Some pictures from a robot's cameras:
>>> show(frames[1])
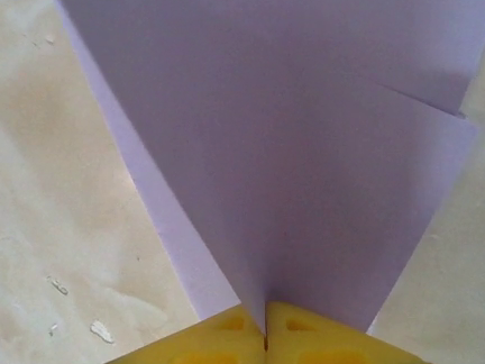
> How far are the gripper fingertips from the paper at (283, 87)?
50 millimeters
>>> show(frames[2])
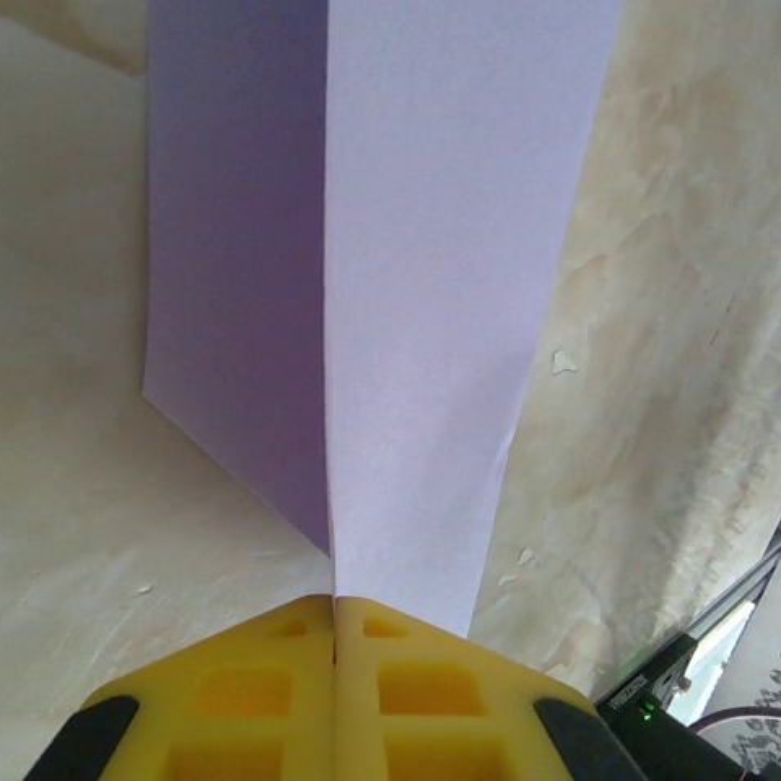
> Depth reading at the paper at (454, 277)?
112 millimeters
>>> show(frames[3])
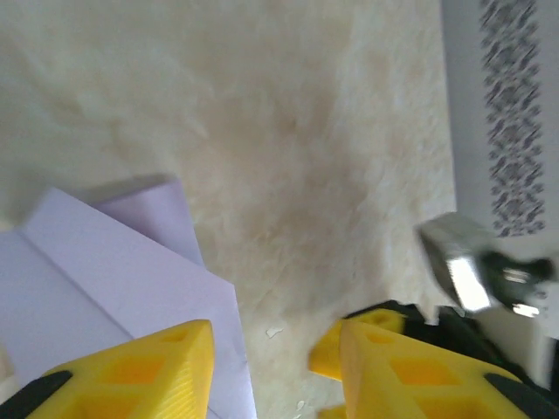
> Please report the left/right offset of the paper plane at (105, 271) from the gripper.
left 82 millimeters
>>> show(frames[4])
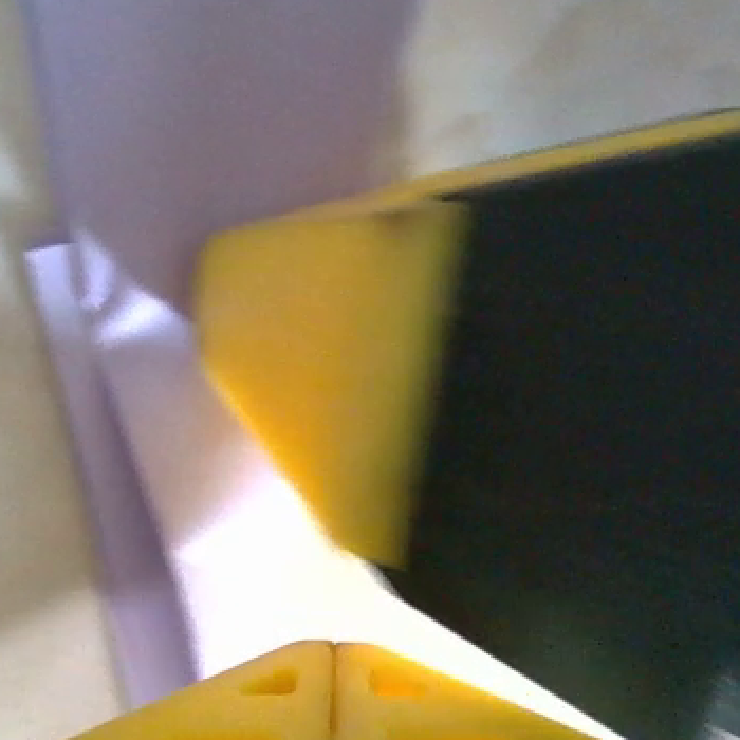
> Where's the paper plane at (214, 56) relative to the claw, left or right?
left
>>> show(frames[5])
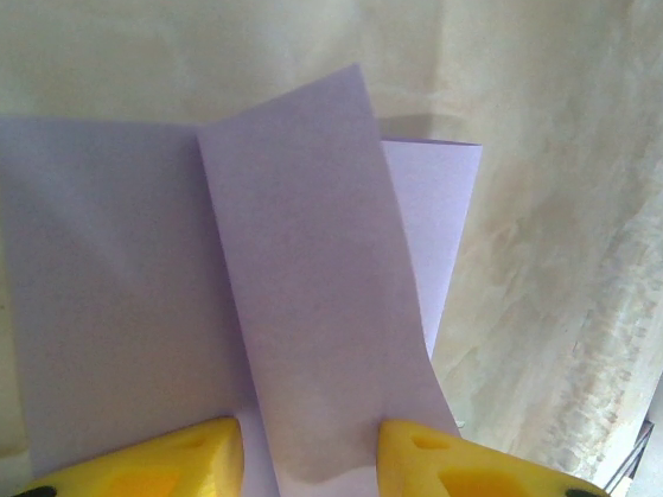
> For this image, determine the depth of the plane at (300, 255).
75 millimeters
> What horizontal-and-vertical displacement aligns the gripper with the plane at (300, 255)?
left 1 millimeter / up 41 millimeters
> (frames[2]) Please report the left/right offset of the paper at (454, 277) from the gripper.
right 21 millimeters
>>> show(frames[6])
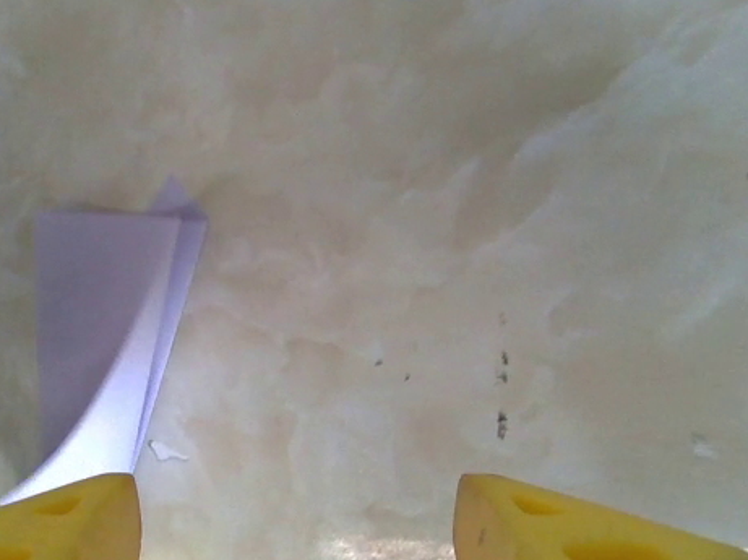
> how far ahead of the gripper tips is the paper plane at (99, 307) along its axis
124 millimeters
